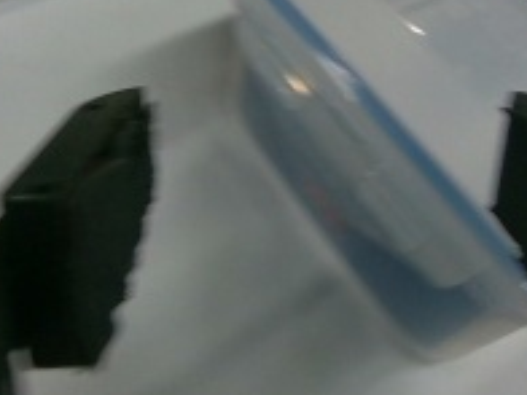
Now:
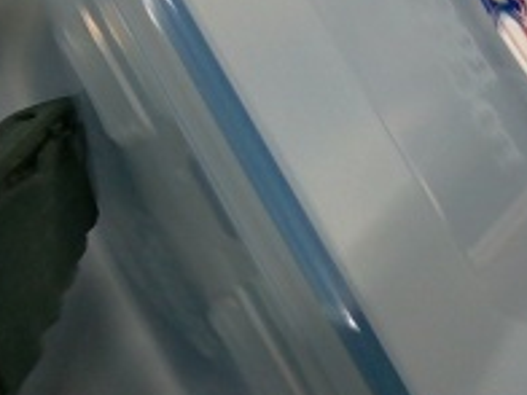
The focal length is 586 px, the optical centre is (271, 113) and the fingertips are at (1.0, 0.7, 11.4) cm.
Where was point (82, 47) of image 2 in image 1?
[277, 59]
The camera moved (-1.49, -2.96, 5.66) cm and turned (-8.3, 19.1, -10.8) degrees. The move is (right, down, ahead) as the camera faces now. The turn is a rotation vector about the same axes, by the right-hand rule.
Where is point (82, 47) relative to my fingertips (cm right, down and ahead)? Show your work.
In image 1: (277, 59)
Lens distortion: small
Corrected for the turn = (277, 59) rotated by (8.3, -19.1, 10.8) degrees = (93, -51)
Parallax in y = -51 - 47 = -98 px
Pixels from centre = -51 - 113 = -164 px
Depth = (focal length × move down - pixels from centre × move ahead) / parallax = (586 × (-2.96) - (-164) × 5.66) / (-98) = (-1734.56 - (-928.24)) / (-98) = -806.32 / (-98) = 8.2 cm
Right of the camera = (x - centre x) × depth / focal length = (82 - 271) × 8.2 / 586 = -2.6 cm
Down from the camera = (y - centre y) × depth / focal length = (47 - 113) × 8.2 / 586 = -0.9 cm
From the fingertips = (right, down, depth) - fingertips = (-2.6, -0.9, 8.2) - (1.0, 0.7, 11.4) = (-3.6, -1.6, -3.2) cm
If I closed now, would that point be between the fingertips? no
